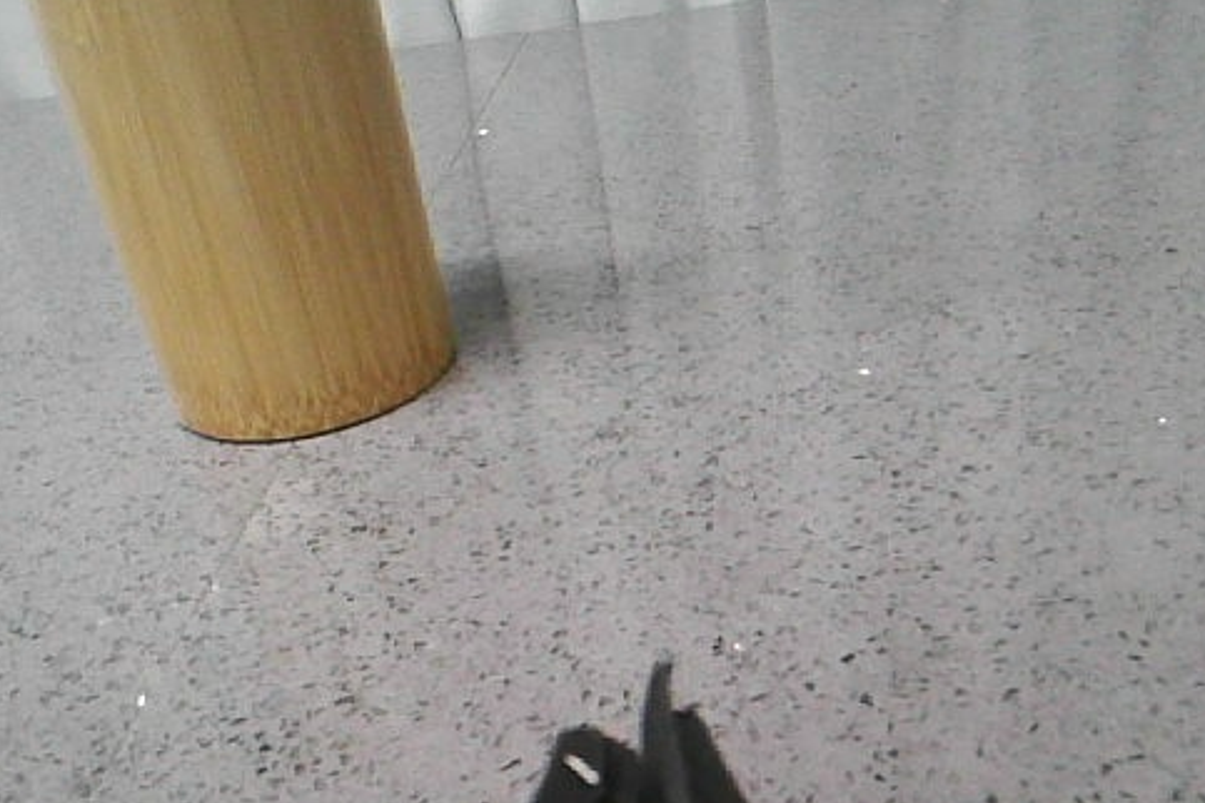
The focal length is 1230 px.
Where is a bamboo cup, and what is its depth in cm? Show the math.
Position in the image: (248, 165)
Endpoints: (96, 189), (405, 118)
Span in pixels = sqrt((405 - 96)^2 + (189 - 118)^2) = 317 px
True span: about 7.7 cm
Depth = focal length * true span / span in pixels = 1230 * 7.7 / 317 = 29.9 cm
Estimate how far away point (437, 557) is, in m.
0.267
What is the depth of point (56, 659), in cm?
25.6
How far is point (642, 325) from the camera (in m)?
0.354
